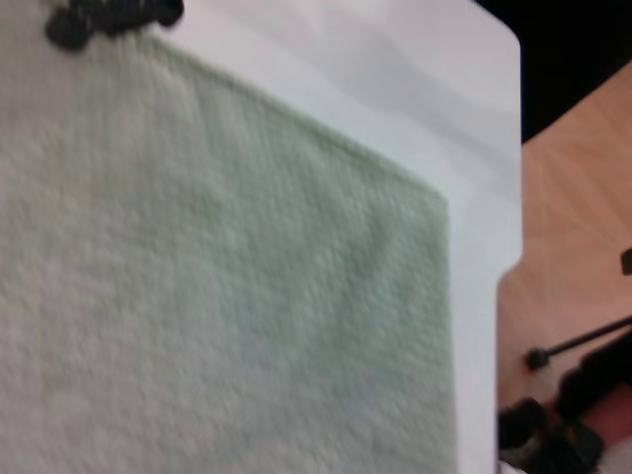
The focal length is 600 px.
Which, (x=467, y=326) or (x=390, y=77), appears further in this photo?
(x=390, y=77)

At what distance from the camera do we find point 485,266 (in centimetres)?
43.8

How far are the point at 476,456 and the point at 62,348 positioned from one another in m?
0.22

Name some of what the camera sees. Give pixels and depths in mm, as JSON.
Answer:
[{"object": "towel", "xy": [218, 297], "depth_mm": 305}, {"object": "wooden floor", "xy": [583, 197], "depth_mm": 1931}]

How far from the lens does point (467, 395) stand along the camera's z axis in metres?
0.36

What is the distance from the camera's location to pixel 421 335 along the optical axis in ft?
1.17

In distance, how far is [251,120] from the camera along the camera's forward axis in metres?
0.39

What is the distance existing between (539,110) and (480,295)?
2.604ft

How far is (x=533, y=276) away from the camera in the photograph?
5.129ft

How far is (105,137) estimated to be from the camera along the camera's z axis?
0.32 meters

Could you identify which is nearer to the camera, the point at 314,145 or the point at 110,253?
the point at 110,253

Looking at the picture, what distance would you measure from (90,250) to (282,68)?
22.8cm

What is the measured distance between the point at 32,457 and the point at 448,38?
1.812 feet

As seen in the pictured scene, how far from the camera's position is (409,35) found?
58.4 cm

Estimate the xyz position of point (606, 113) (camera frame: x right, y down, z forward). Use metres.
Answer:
(1.195, -0.510, 2.445)

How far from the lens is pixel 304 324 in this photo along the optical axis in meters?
0.32

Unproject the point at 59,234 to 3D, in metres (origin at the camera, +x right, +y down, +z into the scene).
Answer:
(-0.116, -0.002, 0.280)

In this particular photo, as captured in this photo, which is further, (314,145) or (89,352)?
(314,145)
